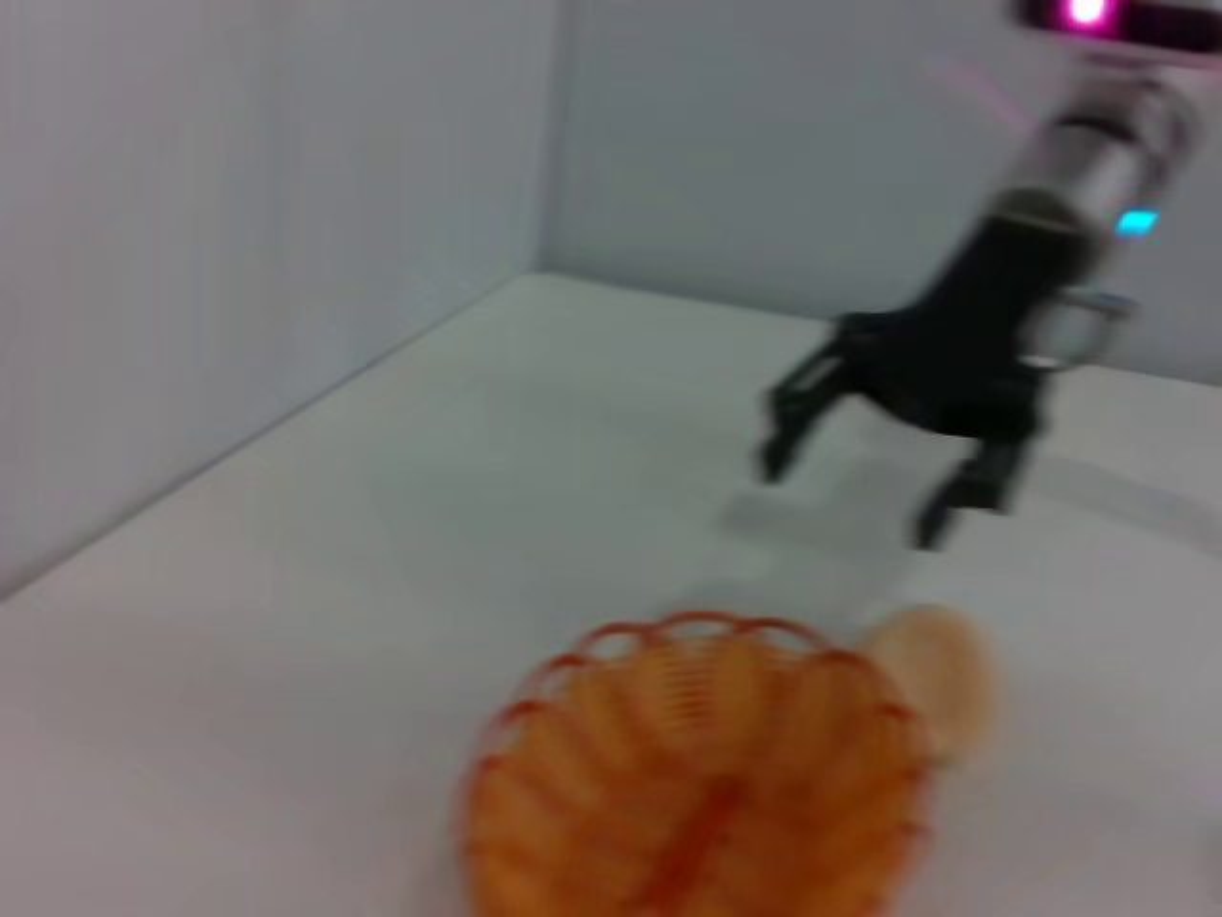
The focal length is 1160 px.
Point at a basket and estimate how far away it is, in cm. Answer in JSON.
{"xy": [701, 763], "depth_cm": 39.2}
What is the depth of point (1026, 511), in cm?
61.3
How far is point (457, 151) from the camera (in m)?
0.74
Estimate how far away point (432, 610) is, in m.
0.48
